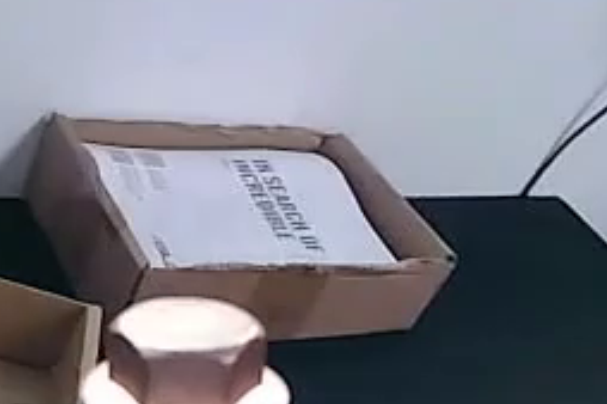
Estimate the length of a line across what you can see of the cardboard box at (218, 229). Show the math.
Actual size ≈ 22.2 cm
Opposite edges: (40, 220), (440, 241)
Size in pixels = sqrt((440 - 40)^2 + (241 - 220)^2) = 401 px
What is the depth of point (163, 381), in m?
0.12
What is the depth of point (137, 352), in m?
0.12
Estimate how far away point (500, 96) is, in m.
0.71
